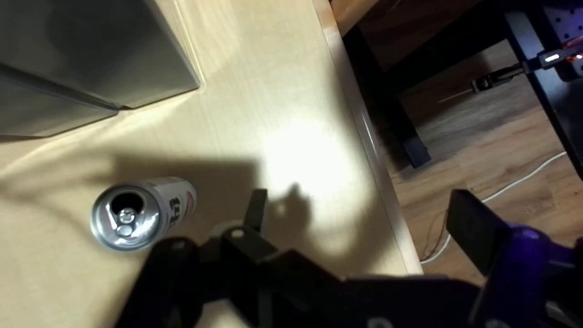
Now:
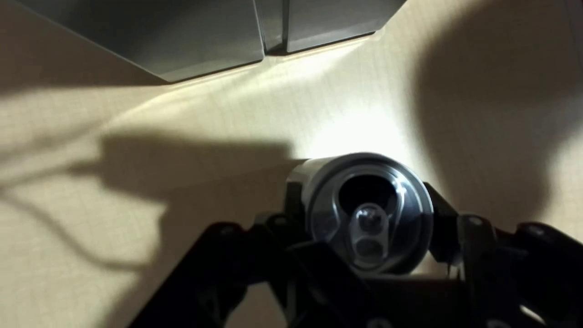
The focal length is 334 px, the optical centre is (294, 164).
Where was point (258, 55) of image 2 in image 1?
[108, 113]
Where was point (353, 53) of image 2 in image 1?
[185, 103]
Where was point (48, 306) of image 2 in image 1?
out of view
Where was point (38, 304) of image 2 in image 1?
out of view
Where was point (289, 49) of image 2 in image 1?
[133, 106]
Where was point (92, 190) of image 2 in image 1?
out of view
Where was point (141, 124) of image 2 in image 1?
[30, 167]
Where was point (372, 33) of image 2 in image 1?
[197, 88]
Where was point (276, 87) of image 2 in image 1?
[130, 132]
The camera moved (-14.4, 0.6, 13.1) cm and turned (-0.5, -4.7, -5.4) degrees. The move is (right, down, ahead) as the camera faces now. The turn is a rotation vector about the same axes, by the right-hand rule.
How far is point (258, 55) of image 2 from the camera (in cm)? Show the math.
In image 1: (108, 113)
Lens distortion: small
With the camera's turn undone = (108, 113) rotated by (0.5, 4.7, 5.4) degrees = (148, 97)
Parallax in x = 148 - 258 = -110 px
Pixels from centre = 148 - 294 = -146 px
Depth = (focal length · move right - pixels from centre · move ahead) / parallax = (334 · (-14.4) - (-146) · 13.1) / (-110) = (-4809.6 - (-1912.6)) / (-110) = -2897 / (-110) = 26.3 cm
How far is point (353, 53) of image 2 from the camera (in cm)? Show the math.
In image 1: (185, 103)
Lens distortion: small
With the camera's turn undone = (185, 103) rotated by (0.5, 4.7, 5.4) degrees = (221, 93)
Parallax in x = 221 - 353 = -132 px
Pixels from centre = 221 - 294 = -73 px
Depth = (focal length · move right - pixels from centre · move ahead) / parallax = (334 · (-14.4) - (-73) · 13.1) / (-132) = (-4809.6 - (-956.3)) / (-132) = -3853.3 / (-132) = 29.2 cm
